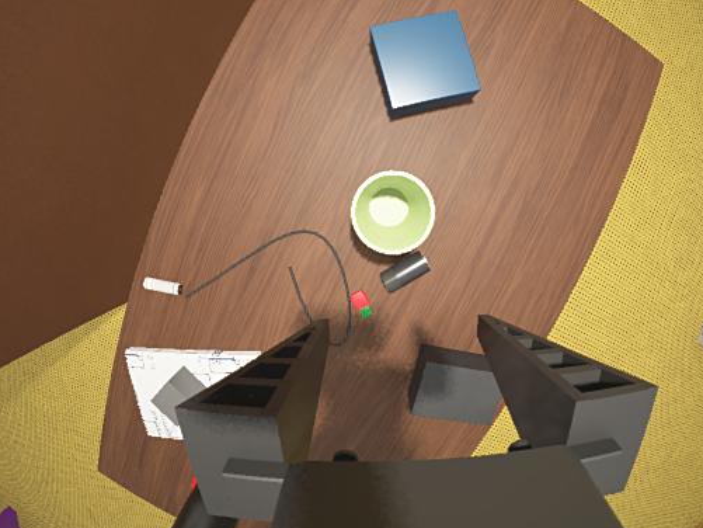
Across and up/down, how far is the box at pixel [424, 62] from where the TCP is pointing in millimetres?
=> Right: 36 mm and up: 176 mm.
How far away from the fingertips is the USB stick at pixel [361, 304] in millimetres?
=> 288 mm.
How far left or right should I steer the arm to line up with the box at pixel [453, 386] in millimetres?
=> Right: 72 mm.
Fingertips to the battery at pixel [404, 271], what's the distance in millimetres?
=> 263 mm.
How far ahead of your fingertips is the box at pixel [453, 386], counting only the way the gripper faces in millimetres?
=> 226 mm.
